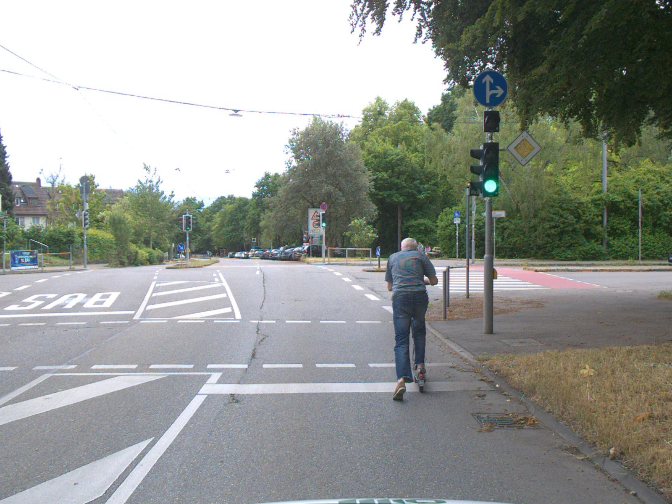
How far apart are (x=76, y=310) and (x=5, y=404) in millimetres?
9506

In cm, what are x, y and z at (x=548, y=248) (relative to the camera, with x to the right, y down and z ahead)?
(1313, -22, 4148)

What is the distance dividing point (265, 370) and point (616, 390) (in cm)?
416

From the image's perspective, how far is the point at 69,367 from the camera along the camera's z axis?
27.9 ft

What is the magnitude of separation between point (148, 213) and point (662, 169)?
4249 centimetres

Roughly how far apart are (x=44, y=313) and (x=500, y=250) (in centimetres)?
3245

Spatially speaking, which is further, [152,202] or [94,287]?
[152,202]

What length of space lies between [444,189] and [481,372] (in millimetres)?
55885

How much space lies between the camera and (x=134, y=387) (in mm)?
7155

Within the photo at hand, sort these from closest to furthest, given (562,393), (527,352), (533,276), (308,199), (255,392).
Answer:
(562,393) → (255,392) → (527,352) → (533,276) → (308,199)

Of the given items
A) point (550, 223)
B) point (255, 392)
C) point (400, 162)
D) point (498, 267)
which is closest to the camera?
point (255, 392)

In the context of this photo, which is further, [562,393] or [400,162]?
[400,162]

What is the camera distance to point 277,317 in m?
14.0

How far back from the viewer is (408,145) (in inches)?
2754

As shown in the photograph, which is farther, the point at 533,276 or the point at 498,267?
the point at 498,267

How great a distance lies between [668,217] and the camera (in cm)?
4169

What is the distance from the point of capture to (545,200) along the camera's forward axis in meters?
41.4

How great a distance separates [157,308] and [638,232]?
35173 millimetres

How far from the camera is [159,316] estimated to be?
14264 mm

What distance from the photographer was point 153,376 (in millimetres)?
8044

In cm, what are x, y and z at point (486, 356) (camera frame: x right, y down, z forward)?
(201, 133, 901)

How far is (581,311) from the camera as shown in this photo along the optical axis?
14.5 meters

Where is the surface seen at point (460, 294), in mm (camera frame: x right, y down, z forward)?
(3747, 1226, 20384)
